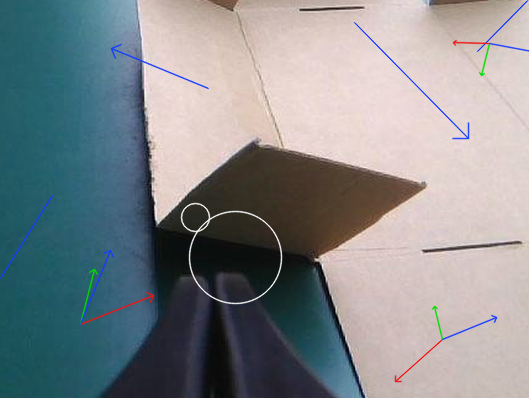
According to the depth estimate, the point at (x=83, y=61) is 45cm from the camera.
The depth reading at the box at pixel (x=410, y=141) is 42cm.
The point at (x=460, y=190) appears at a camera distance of 40cm.
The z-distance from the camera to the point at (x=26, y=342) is 29cm.
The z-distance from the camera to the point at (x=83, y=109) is 41cm.
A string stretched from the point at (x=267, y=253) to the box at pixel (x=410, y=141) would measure 14cm.
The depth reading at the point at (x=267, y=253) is 34cm.
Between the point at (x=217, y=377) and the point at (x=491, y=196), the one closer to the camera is the point at (x=217, y=377).
